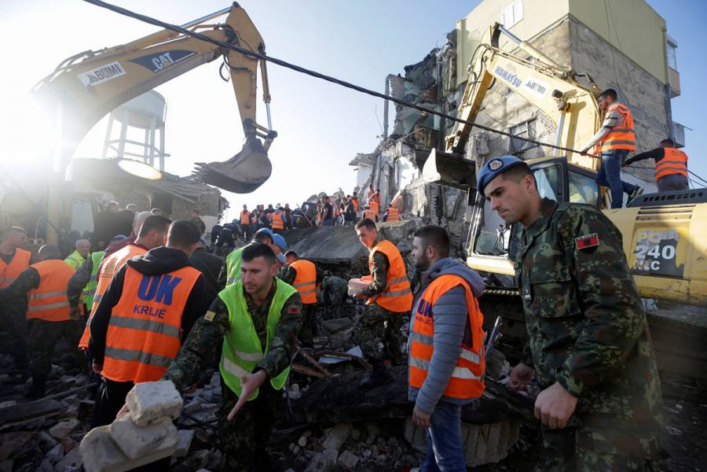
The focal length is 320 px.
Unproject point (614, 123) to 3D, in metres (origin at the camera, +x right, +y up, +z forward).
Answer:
(3.55, 1.53, 4.36)

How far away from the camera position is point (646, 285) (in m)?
3.32

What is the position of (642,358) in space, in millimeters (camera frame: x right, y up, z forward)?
(1181, -500, 1312)

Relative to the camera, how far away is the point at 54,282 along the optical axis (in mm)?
4254

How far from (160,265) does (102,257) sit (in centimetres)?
281

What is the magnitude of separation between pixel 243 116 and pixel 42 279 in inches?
185

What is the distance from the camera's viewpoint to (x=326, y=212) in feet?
45.2

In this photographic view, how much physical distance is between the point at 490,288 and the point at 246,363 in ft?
16.1

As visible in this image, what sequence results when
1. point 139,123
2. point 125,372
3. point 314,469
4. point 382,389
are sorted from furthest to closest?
point 139,123
point 382,389
point 314,469
point 125,372

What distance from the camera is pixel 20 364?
4812mm

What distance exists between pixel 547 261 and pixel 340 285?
6.23m

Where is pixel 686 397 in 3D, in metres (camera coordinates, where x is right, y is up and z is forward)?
(3.97, -1.92, 3.82)

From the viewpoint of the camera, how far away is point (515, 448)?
3051mm

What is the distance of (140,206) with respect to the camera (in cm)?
1622

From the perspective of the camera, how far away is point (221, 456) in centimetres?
292

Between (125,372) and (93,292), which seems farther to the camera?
(93,292)

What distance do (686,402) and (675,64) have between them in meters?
22.4

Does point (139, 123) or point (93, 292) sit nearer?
point (93, 292)

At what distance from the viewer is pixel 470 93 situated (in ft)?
24.6

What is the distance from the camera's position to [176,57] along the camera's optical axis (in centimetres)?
662

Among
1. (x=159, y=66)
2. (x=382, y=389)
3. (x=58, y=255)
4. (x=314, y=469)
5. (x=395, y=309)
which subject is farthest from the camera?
(x=159, y=66)

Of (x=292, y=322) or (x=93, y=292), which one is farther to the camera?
(x=93, y=292)

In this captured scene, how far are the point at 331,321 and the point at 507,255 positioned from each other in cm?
384
